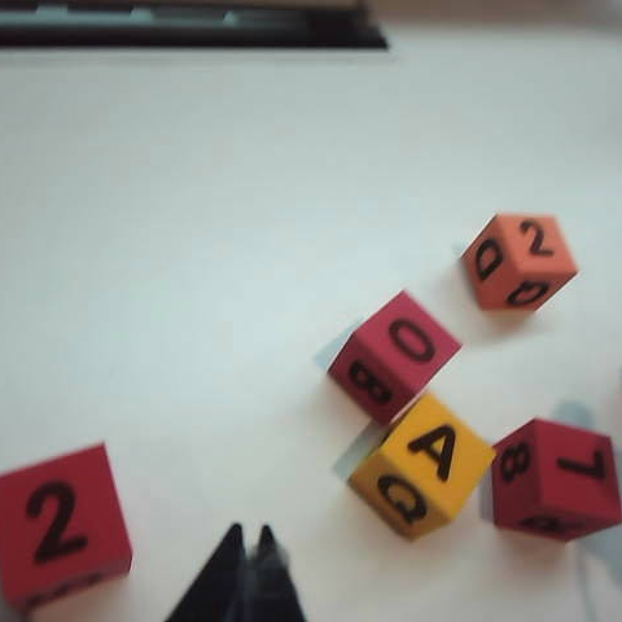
For a 10 centimetres opening, is the yellow cube at pixel x=417, y=478 narrow enough?
[A] No
[B] Yes
B
Is the breadth of the pinkish-red block at pixel x=394, y=353 smaller than 5 centimetres?
[A] No
[B] Yes
A
Pick the nearer of the pinkish-red block at pixel x=394, y=353 and the red cube at pixel x=60, y=538.
[A] the pinkish-red block
[B] the red cube
B
checking depth order, the orange block at pixel x=518, y=262 or the yellow cube at pixel x=417, y=478 nearer the camera?
[A] the yellow cube
[B] the orange block
A
If I drew a straight line from the orange block at pixel x=518, y=262 to the yellow cube at pixel x=417, y=478, how long would it be?
[A] 11 centimetres
[B] 48 centimetres
[C] 18 centimetres
[D] 29 centimetres
C
